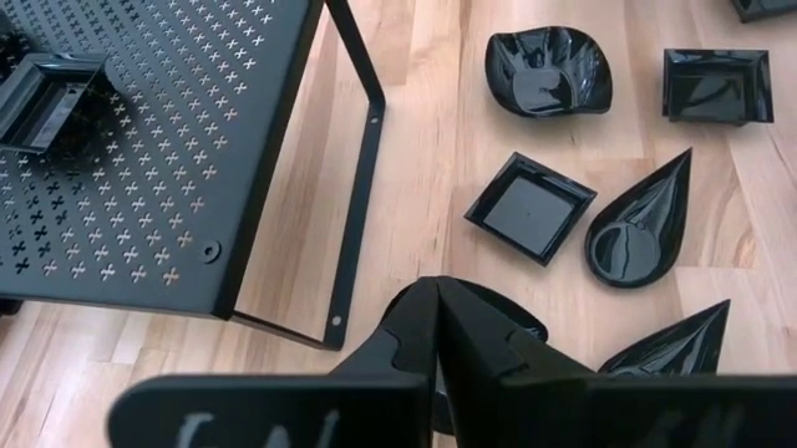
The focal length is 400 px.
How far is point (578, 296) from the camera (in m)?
0.252
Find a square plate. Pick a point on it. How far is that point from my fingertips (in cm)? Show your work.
Where the fingertips would meet: at (438, 298), depth ~ 11.0 cm
Square plate: at (532, 203), depth ~ 27.6 cm
Forward = object depth - fingertip depth = 27.6 - 11.0 = 16.6 cm
Right of the fingertips ~ 8.0 cm
Down from the fingertips ~ -3.6 cm
Total distance = sqrt(forward**2 + right**2 + down**2) = sqrt(16.6**2 + 8.0**2 + (-3.6)**2) = 18.8 cm
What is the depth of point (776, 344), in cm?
21.9
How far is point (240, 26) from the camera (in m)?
0.218
